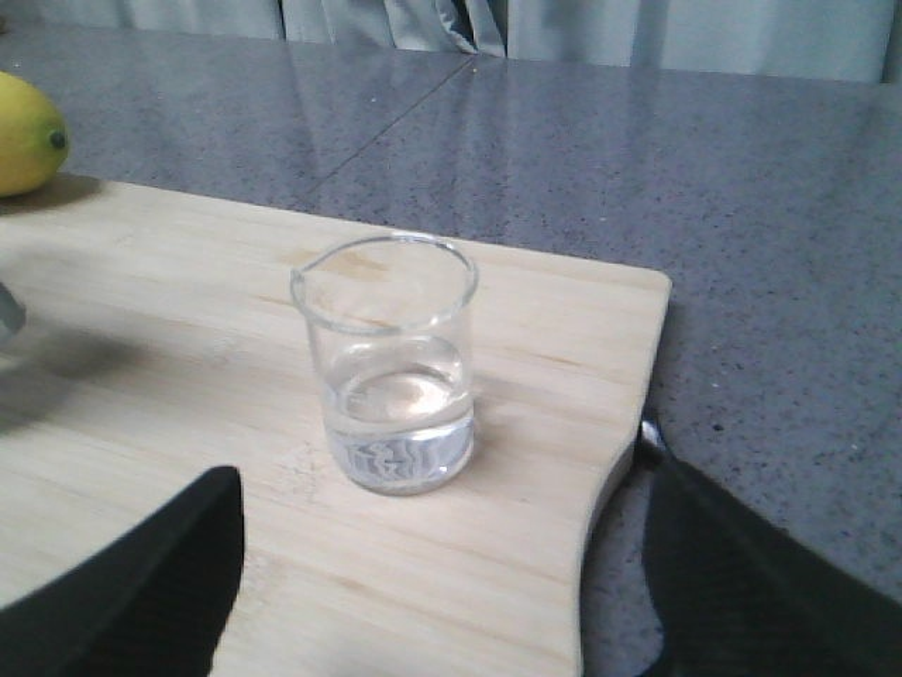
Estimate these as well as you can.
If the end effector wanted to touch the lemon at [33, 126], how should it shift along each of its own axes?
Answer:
left 8.0 in / up 1.6 in / forward 10.0 in
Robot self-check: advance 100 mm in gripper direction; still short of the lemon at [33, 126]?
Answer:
yep
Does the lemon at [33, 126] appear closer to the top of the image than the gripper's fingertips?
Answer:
yep
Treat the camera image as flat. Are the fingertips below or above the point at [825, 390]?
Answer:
below
